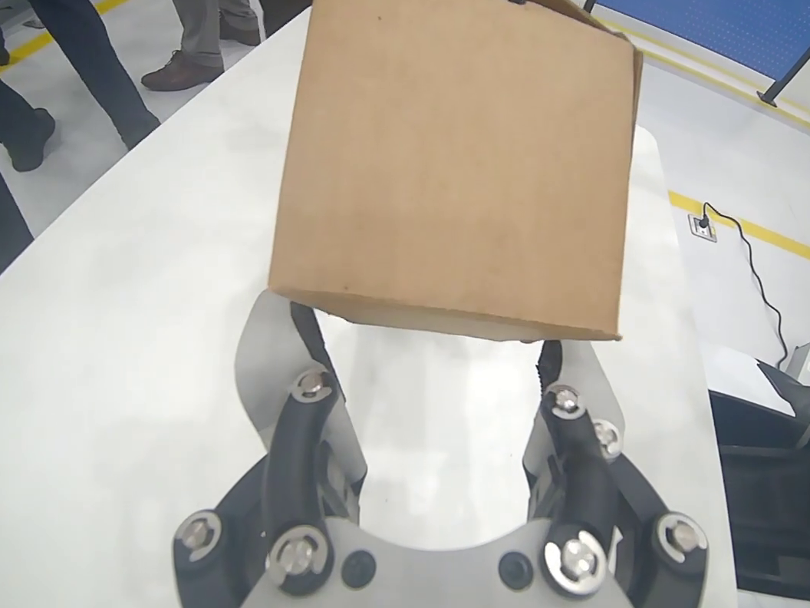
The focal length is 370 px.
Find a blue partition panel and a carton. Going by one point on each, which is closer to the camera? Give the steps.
Blue partition panel: pixel (702, 5), depth ≈ 223.3 cm
Carton: pixel (455, 151), depth ≈ 8.5 cm
Compare the depths: 8.5 < 223.3
Closer: carton
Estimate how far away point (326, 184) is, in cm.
8.1
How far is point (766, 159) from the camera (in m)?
1.992
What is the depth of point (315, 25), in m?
0.084
